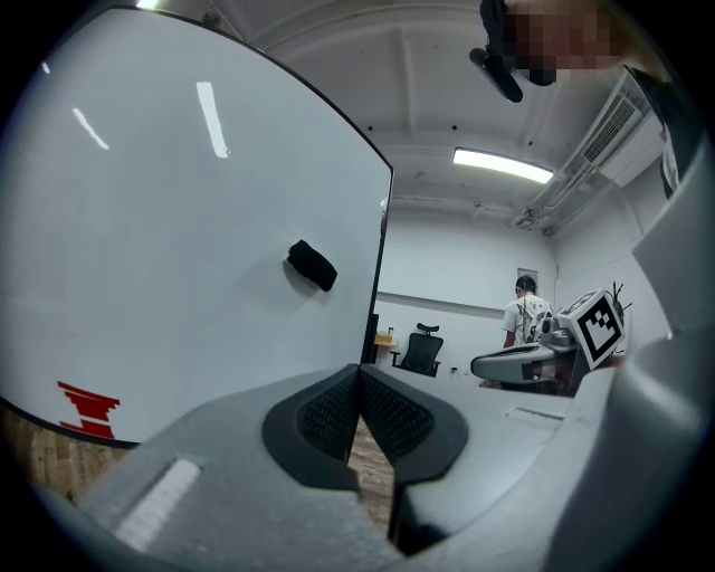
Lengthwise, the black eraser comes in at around 11.6 centimetres.
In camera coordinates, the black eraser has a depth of 31.3 centimetres.
